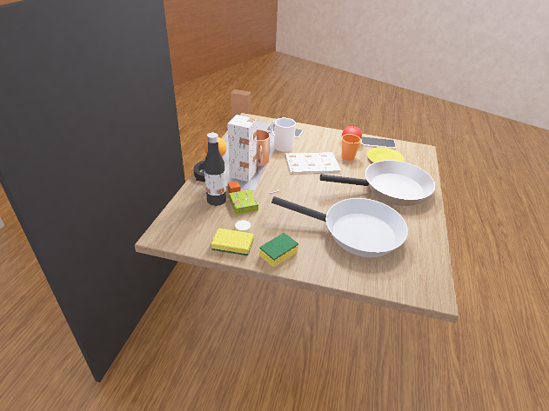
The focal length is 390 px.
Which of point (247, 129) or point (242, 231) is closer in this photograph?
point (242, 231)

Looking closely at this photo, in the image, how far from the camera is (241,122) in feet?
4.04

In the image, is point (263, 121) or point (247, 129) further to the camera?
point (263, 121)

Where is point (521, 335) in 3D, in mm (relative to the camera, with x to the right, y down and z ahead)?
(1263, 667, 1904)

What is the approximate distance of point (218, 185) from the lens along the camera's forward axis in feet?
3.87

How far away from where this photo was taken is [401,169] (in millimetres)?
1400

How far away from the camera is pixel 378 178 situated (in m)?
1.38

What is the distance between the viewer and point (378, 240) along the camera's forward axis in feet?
3.68

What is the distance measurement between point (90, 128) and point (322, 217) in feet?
2.67

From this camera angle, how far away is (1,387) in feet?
5.43

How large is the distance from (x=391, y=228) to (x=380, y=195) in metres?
0.14

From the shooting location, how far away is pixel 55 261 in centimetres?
127.4

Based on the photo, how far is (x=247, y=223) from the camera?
1142mm

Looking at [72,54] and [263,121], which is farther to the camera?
[263,121]

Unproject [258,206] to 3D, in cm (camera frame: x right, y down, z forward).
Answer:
(-4.8, 0.3, 123.0)

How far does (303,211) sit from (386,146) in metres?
0.62

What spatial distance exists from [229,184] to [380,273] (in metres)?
0.55

